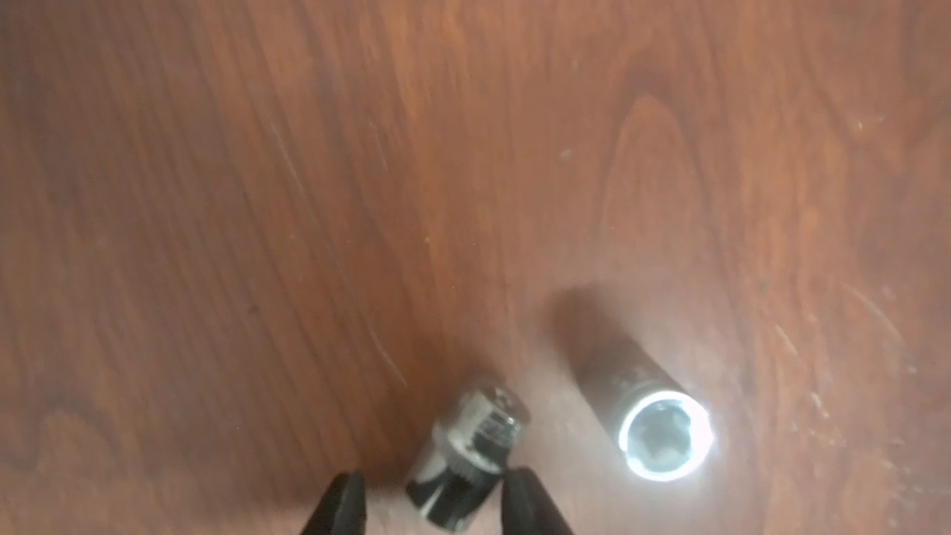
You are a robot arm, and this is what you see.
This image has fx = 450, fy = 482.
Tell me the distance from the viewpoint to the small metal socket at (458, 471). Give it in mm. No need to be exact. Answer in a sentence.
It's roughly 90 mm from the lens.
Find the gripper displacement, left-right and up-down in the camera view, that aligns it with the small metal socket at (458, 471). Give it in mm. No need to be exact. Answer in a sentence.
Move 4 mm to the right and 7 mm up to align with the small metal socket at (458, 471).
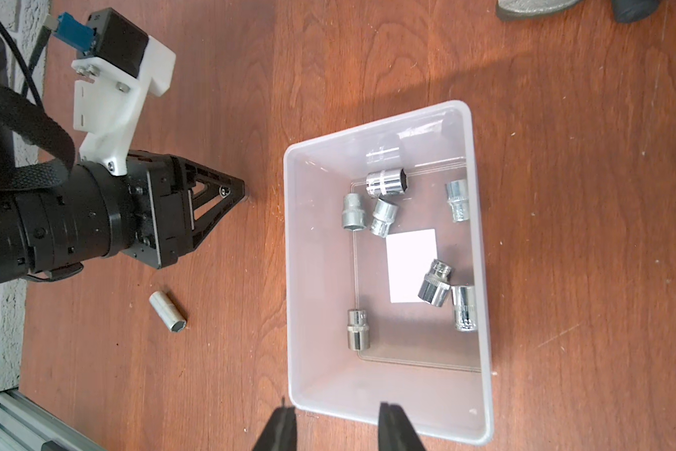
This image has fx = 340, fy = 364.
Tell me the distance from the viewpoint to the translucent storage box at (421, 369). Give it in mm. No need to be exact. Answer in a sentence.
It's roughly 227 mm from the lens.
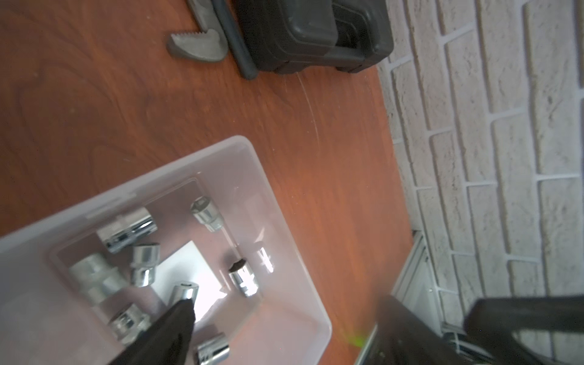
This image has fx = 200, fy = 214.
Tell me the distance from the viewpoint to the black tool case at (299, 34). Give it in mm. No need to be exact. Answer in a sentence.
It's roughly 163 mm from the lens.
